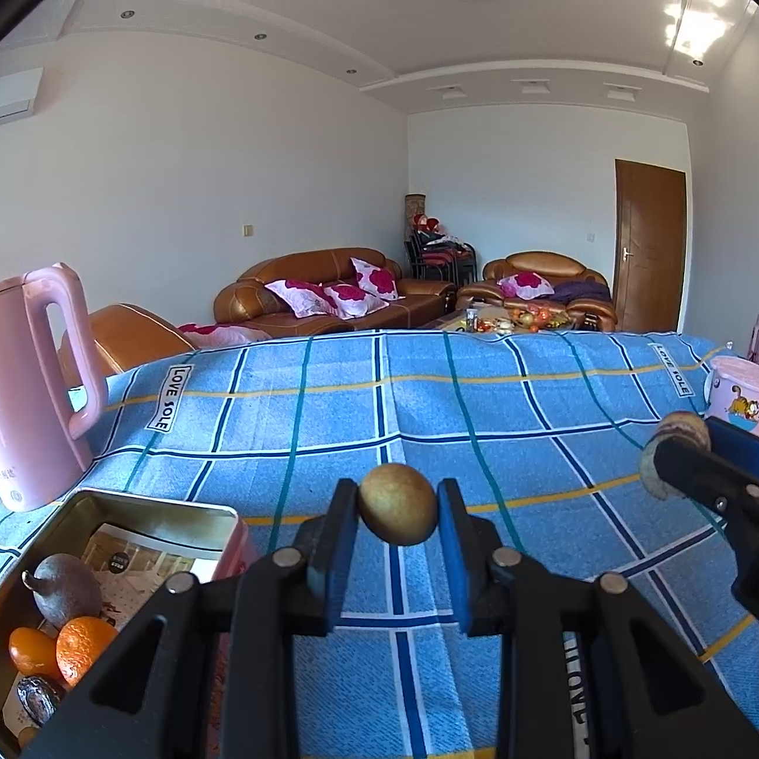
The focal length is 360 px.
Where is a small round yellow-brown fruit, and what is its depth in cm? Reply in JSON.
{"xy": [395, 496], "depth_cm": 10.9}
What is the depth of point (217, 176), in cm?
197.4
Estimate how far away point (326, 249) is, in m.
2.918
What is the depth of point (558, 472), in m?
0.261
